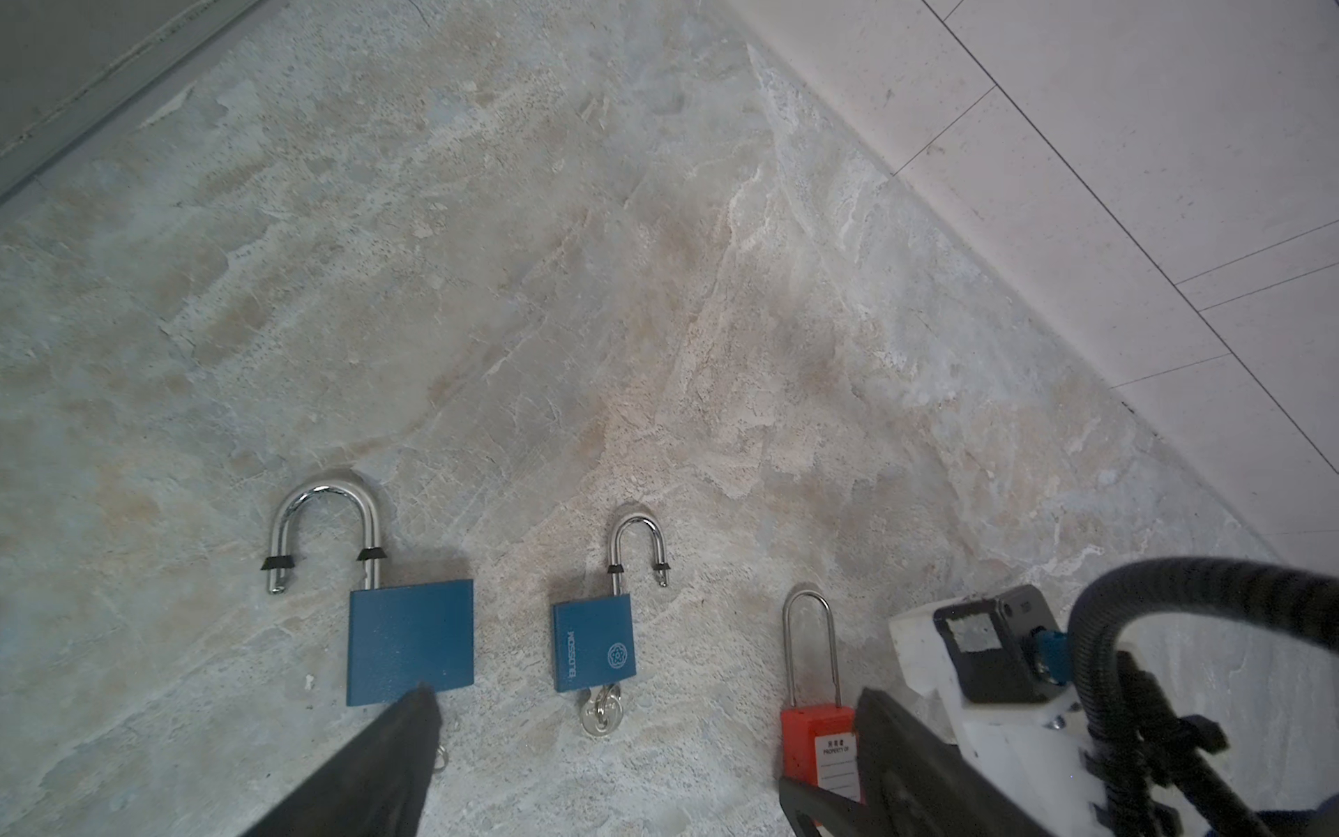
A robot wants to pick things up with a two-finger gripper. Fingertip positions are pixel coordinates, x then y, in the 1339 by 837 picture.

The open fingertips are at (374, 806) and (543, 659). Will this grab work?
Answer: No

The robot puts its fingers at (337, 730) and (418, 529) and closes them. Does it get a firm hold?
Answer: Yes

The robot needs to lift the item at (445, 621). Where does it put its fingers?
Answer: [[236, 601], [491, 582]]

